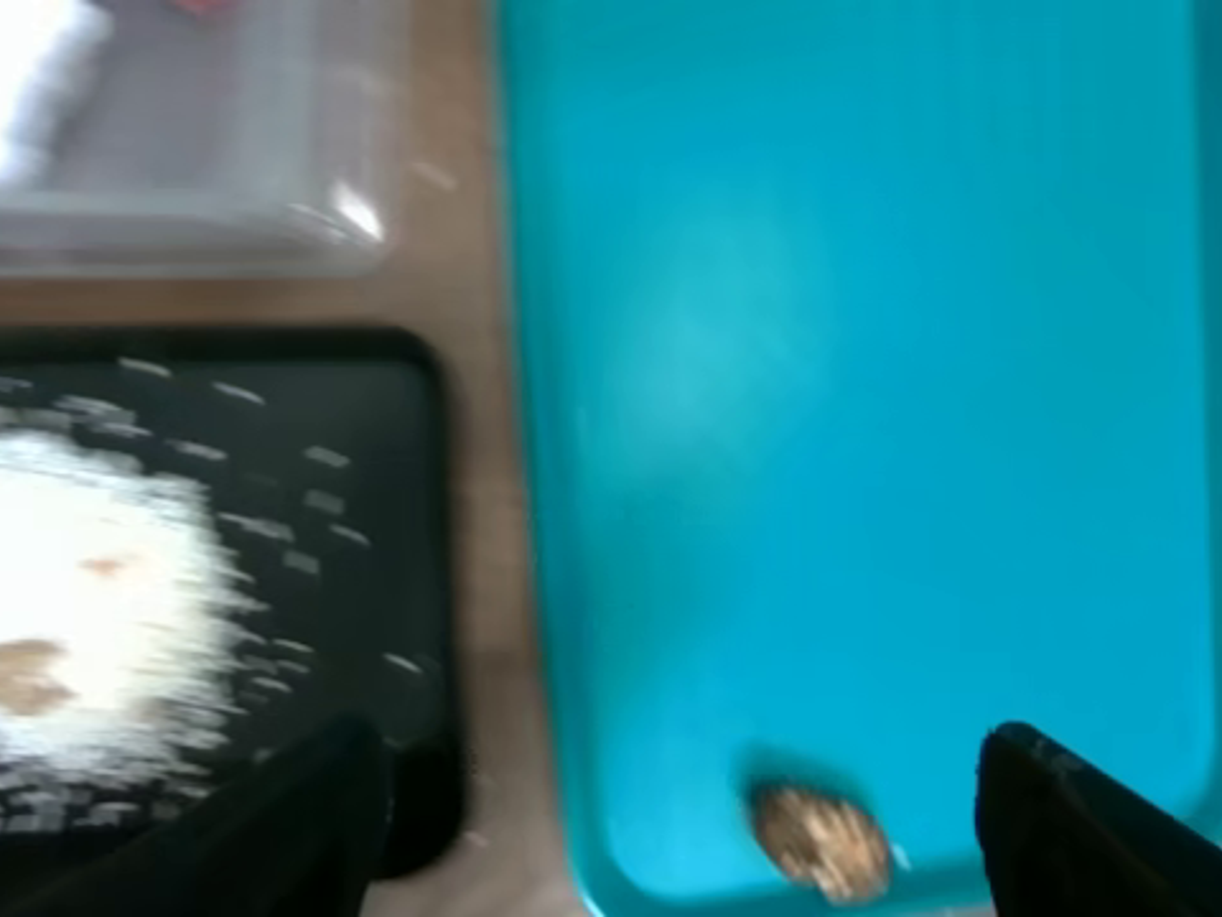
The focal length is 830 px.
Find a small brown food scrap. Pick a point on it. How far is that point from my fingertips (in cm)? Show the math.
Where the fingertips would meet: pixel (679, 753), depth ≈ 9.5 cm
Small brown food scrap: pixel (8, 678), depth ≈ 28.4 cm
Ahead = object depth − fingertip depth = 28.4 − 9.5 = 18.9 cm
Right of the fingertips ≈ -23.5 cm
Down from the fingertips ≈ 4.2 cm
Distance = √(ahead² + right² + down²) = √(18.9² + (-23.5)² + 4.2²) = 30.4 cm
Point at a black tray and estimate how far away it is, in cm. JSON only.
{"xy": [342, 383], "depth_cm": 30.0}
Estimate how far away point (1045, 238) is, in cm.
34.4
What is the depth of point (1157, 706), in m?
0.36
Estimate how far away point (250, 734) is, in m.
0.30
